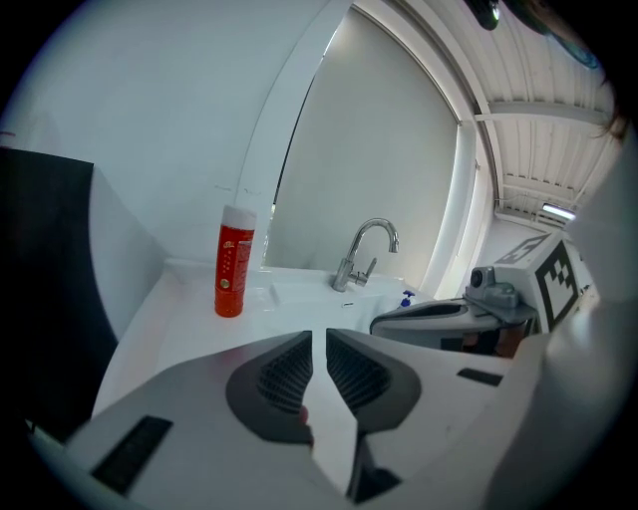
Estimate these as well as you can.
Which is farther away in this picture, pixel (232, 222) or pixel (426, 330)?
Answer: Pixel (232, 222)
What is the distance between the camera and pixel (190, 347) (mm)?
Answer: 161 mm
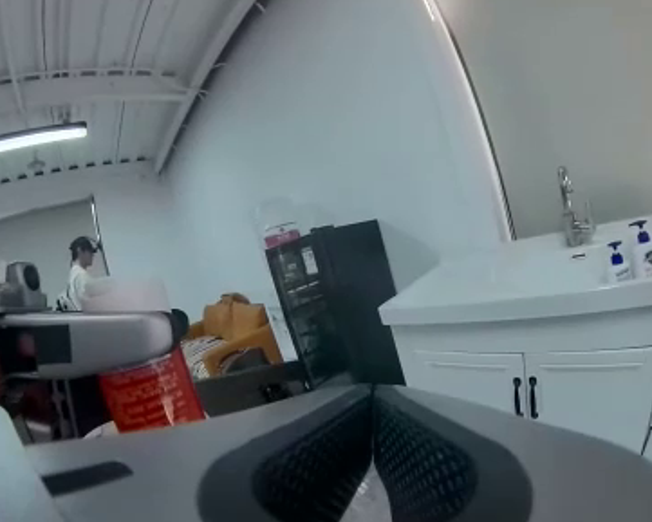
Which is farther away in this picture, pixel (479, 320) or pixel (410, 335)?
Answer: Pixel (410, 335)
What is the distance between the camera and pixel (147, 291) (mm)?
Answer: 163 mm
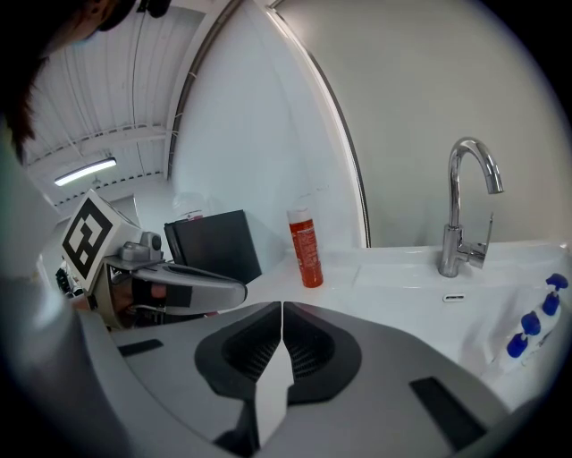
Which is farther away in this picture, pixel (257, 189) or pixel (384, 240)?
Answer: Pixel (257, 189)
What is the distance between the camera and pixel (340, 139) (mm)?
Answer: 387 mm
